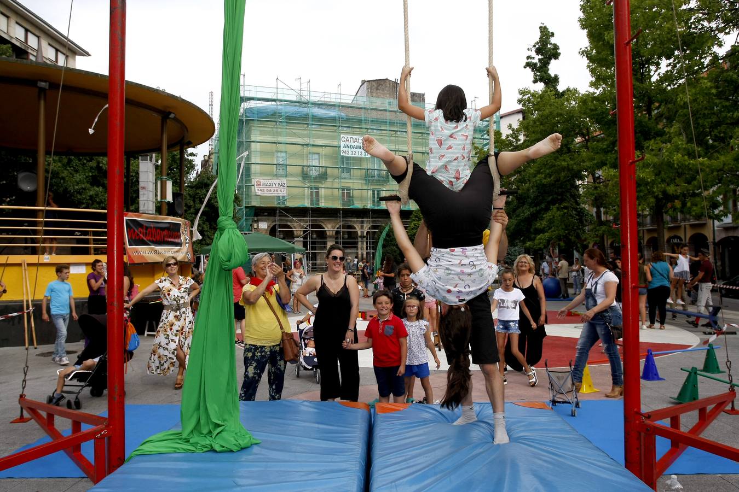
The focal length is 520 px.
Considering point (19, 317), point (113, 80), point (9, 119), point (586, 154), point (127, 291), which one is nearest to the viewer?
point (113, 80)

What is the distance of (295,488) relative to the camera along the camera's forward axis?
2.85 metres

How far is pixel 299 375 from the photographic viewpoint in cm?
747

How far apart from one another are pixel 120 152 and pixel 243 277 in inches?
298

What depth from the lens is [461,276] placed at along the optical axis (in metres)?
3.75

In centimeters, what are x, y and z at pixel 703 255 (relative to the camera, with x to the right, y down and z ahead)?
(785, 22, 1215)

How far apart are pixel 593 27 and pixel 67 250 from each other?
1800cm

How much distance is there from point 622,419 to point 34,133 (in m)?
18.8

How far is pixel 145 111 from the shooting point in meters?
14.2

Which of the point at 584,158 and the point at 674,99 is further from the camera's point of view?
the point at 584,158

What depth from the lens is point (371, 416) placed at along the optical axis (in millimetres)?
4496

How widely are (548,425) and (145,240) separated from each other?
10.5 meters

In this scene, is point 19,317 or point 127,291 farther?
point 19,317

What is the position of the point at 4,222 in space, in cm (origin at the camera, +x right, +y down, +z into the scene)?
(-1109, -72, 1570)

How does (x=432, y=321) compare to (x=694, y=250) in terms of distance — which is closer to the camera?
(x=432, y=321)

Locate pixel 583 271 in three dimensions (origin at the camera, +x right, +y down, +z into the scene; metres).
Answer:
(8.61, 1.05, 20.83)

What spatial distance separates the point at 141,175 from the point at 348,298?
12.2m

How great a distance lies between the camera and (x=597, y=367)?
302 inches

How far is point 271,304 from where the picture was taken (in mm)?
5215

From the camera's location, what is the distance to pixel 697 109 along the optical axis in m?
14.4

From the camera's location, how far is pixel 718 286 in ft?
15.3

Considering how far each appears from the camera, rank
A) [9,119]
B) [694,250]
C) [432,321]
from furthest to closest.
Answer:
[694,250], [9,119], [432,321]

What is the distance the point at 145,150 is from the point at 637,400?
1834cm
